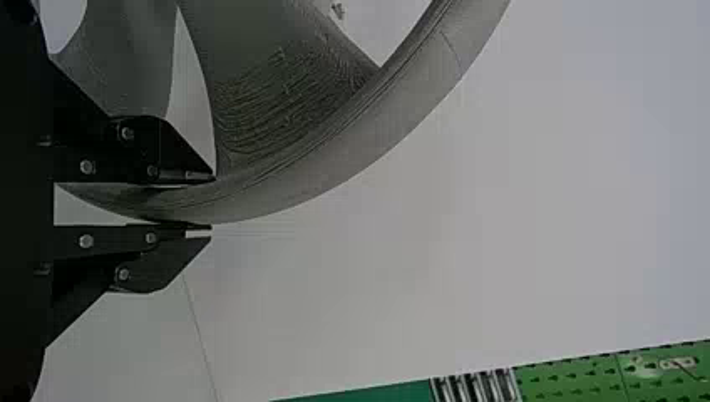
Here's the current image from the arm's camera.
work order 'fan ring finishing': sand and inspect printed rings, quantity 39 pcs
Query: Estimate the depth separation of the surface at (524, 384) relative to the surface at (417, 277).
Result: 77.7 cm
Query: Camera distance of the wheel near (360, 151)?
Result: 10.6 cm
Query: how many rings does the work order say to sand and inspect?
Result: the work order says 39 pcs.
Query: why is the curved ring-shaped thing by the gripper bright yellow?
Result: it isn't yellow, the curved ring-shaped thing is grey.
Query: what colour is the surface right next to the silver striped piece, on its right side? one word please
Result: green
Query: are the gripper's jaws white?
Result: no, the gripper's jaws are black.
